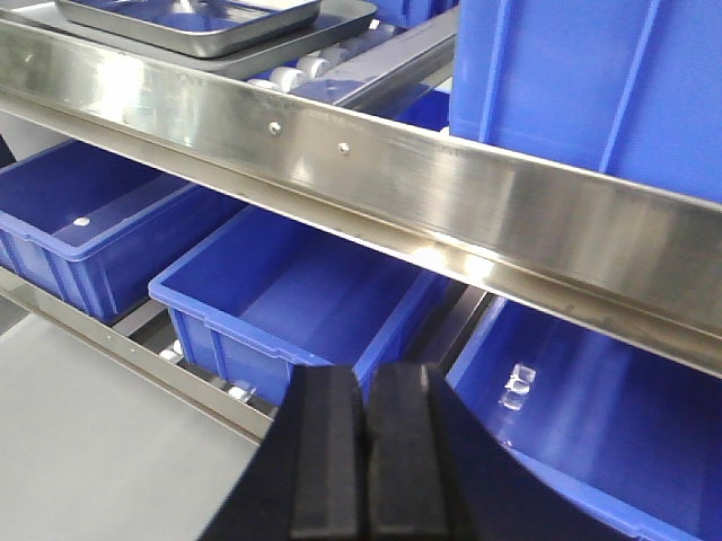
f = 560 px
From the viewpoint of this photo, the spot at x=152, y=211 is 91.7 centimeters away.
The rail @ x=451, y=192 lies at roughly 35.5 centimeters from the camera.
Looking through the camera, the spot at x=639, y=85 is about 28.4 centimeters away.
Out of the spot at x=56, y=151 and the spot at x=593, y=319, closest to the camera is the spot at x=593, y=319.
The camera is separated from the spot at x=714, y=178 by 28.9 centimeters.
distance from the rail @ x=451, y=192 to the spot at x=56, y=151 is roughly 103.2 centimeters
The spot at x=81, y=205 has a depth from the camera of 108.4 centimeters.
